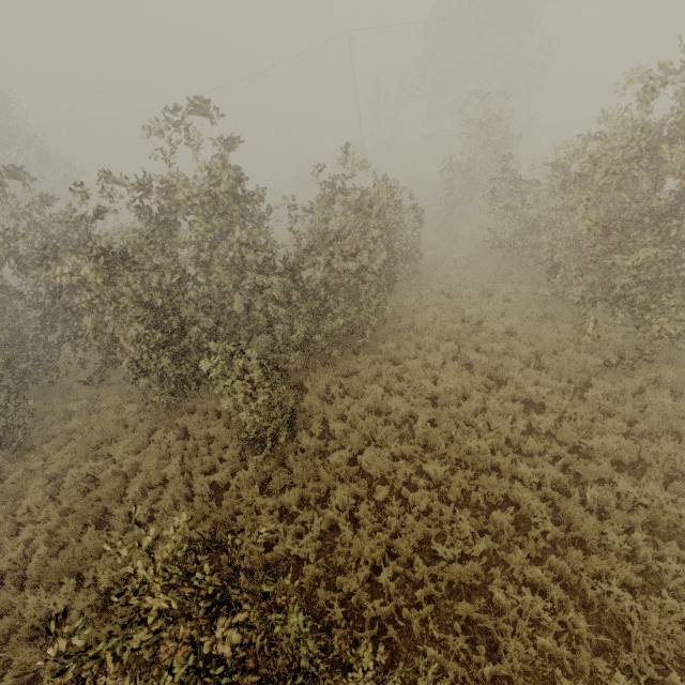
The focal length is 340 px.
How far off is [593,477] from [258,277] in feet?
29.5

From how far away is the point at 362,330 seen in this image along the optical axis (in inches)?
519

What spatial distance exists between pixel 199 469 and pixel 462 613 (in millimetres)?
6679

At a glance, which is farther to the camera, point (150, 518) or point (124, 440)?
point (124, 440)

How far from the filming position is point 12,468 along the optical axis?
9.98 meters

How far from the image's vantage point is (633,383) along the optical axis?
26.7 feet

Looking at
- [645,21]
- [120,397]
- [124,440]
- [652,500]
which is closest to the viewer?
[652,500]

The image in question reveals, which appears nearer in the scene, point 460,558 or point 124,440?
point 460,558

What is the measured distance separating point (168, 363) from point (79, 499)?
400cm

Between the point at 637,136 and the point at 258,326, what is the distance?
32.1 ft

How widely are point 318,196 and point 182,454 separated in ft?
28.4

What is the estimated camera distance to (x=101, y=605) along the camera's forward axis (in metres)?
6.80

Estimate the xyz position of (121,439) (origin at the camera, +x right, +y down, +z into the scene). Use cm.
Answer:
(-681, 298, 1055)

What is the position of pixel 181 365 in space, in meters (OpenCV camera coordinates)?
(-4.46, 0.64, 9.48)

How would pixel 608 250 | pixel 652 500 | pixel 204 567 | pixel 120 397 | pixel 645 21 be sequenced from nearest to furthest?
pixel 204 567, pixel 652 500, pixel 608 250, pixel 120 397, pixel 645 21

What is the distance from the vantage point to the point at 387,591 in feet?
20.0

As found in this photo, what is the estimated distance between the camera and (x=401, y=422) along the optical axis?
9.15 meters

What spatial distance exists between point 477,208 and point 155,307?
20.3 meters

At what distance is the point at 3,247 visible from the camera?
9.45 m

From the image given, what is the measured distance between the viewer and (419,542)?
6648mm

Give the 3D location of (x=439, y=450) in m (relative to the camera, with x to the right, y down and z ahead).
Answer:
(2.27, 2.52, 8.03)

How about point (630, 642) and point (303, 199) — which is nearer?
point (630, 642)

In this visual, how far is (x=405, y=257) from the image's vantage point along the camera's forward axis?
46.0ft
